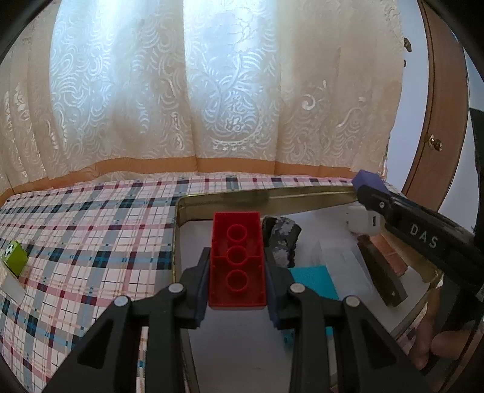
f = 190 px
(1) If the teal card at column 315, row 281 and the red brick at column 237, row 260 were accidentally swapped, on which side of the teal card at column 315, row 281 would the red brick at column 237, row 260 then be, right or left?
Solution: right
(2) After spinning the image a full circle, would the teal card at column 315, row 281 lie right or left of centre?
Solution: right
